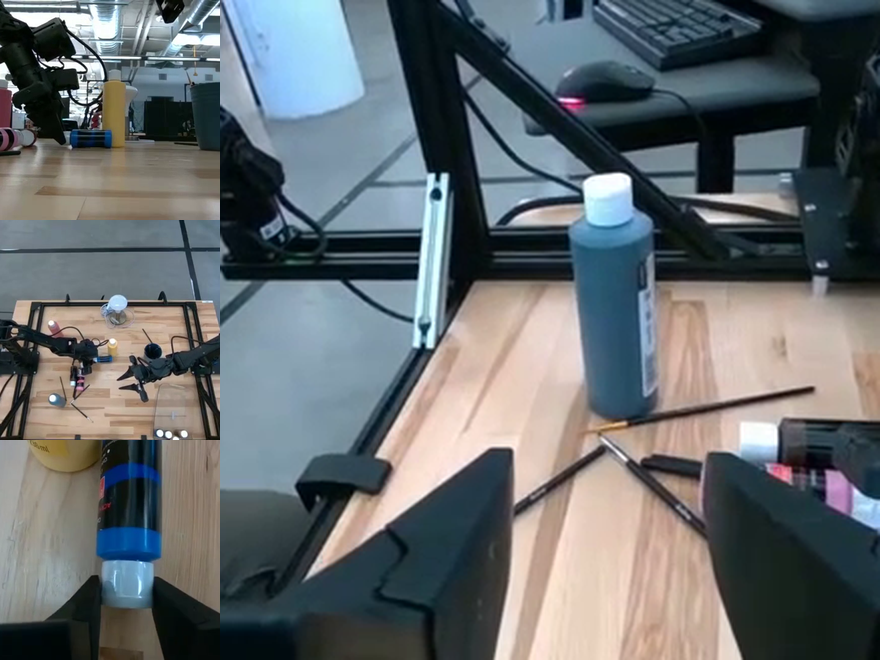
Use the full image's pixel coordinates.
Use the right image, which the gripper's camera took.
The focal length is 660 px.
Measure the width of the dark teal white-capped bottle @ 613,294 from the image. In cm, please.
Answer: 4.6cm
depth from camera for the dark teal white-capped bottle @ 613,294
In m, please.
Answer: 0.386m
